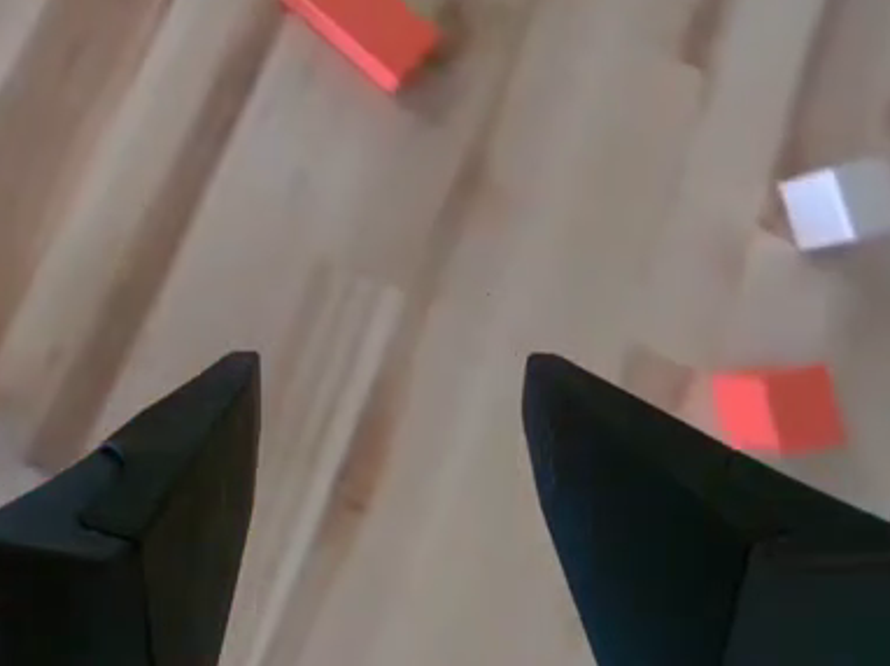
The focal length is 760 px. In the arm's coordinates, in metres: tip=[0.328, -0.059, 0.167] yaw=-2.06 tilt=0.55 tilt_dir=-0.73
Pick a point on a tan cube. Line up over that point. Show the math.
Tan cube: pixel (842, 203)
Spot straight below the gripper: (295, 399)
Gap right in the image ≈ 0.219 m
Gap up in the image ≈ 0.077 m
Image right, in the arm's axes = (cos(yaw), sin(yaw)) = (cos(-2.06), sin(-2.06)) = (-0.470, -0.883)
Image up, in the arm's axes = (-sin(yaw), cos(yaw)) = (0.883, -0.470)
Move = gap right * image right + gap up * image up = 0.219 * (-0.470, -0.883) + 0.077 * (0.883, -0.470) = (-0.035, -0.230) m
New position = tip + move = (0.328, -0.059) + (-0.035, -0.230) = (0.293, -0.289) m
Distance to move = sqrt((-0.035)^2 + (-0.230)^2) = 0.233 m
Lined up to begin with (within 0.02 m)? 0.233 >= 0.02, so no
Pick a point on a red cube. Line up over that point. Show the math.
Red cube: pixel (774, 406)
Spot straight below the gripper: (295, 399)
Gap right in the image ≈ 0.178 m
Gap up in the image ≈ -0.004 m
Image right, in the arm's axes = (cos(yaw), sin(yaw)) = (cos(-2.06), sin(-2.06)) = (-0.470, -0.883)
Image up, in the arm's axes = (-sin(yaw), cos(yaw)) = (0.883, -0.470)
Move = gap right * image right + gap up * image up = 0.178 * (-0.470, -0.883) + (-0.004) * (0.883, -0.470) = (-0.087, -0.155) m
New position = tip + move = (0.328, -0.059) + (-0.087, -0.155) = (0.241, -0.214) m
Distance to move = sqrt((-0.087)^2 + (-0.155)^2) = 0.178 m
Lined up to begin with (within 0.02 m)? 0.178 >= 0.02, so no
